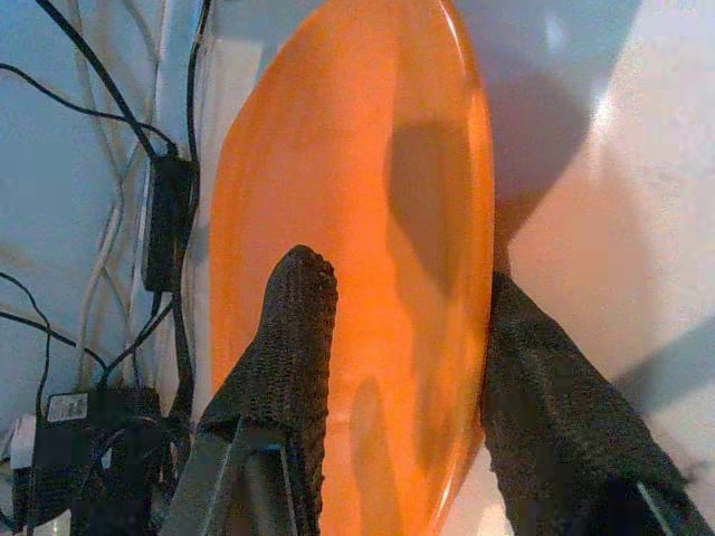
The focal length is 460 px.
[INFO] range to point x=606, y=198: 8 centimeters
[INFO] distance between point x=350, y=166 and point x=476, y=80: 8 centimeters
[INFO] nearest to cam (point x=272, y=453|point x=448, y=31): point x=272, y=453
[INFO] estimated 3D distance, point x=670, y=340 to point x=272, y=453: 7 centimeters
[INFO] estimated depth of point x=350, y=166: 16 centimeters
